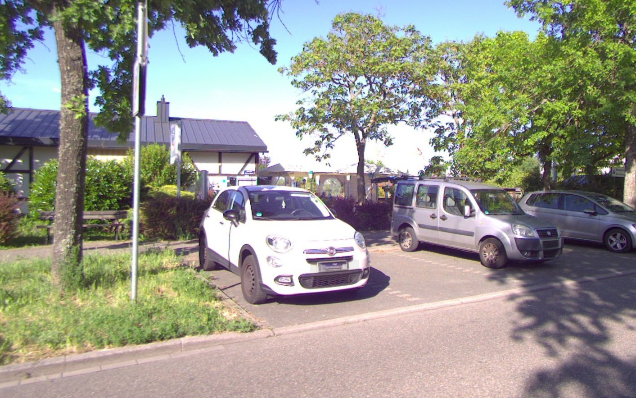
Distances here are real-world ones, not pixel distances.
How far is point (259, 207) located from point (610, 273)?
22.6ft

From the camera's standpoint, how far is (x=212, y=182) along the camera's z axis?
1848cm

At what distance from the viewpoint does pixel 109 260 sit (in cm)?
820

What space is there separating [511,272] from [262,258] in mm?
4851

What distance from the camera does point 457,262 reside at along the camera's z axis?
9.58 meters

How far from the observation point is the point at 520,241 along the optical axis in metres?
8.70

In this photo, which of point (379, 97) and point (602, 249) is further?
point (379, 97)

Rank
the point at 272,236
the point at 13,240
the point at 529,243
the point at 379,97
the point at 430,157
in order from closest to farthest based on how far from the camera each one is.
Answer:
the point at 272,236
the point at 529,243
the point at 13,240
the point at 379,97
the point at 430,157

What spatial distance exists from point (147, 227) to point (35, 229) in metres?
3.18

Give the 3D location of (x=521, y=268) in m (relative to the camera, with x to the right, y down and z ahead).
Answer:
(4.05, 1.32, 8.76)

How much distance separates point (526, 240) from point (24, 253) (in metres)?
10.2

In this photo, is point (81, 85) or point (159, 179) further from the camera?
point (159, 179)

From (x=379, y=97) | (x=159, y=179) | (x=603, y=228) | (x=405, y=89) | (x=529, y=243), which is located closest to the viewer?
(x=529, y=243)

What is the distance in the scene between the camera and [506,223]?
8911mm

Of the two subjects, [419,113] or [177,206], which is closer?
[177,206]

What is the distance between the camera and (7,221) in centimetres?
1026

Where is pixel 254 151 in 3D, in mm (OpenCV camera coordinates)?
(-2859, -2091, 20198)

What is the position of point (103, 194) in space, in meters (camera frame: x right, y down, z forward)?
(-6.15, -0.11, 12.83)

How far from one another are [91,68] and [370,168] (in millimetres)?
16149

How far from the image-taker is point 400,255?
33.5ft

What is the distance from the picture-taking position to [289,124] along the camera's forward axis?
20.7m

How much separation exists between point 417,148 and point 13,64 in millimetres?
33018

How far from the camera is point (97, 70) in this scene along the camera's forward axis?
320 inches
